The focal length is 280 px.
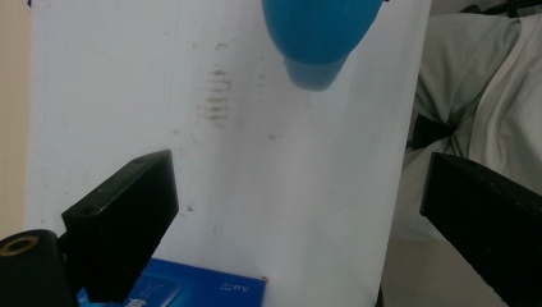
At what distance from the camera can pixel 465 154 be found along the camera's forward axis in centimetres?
45.3

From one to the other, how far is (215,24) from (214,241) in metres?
0.277

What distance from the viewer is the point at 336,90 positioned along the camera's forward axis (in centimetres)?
33.6

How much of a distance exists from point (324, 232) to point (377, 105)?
0.170 meters

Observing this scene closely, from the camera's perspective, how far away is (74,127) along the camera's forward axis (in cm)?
37.5

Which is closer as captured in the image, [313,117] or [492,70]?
[313,117]

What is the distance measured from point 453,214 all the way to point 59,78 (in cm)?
46.2

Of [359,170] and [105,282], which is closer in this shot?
[105,282]

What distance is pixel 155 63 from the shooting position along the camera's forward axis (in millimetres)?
356

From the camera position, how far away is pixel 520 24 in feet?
1.347

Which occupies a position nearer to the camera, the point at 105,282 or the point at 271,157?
the point at 105,282

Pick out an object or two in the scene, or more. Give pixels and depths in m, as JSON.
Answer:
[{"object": "bottle", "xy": [316, 39], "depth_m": 0.111}]

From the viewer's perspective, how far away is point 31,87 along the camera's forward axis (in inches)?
14.84

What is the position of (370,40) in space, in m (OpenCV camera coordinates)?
(0.117, -0.135, 0.328)

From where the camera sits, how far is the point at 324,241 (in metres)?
0.352

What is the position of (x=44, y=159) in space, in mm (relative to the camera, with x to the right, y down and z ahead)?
(-317, 8, 384)

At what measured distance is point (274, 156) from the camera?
35.0 centimetres

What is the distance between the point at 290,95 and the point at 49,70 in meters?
0.328
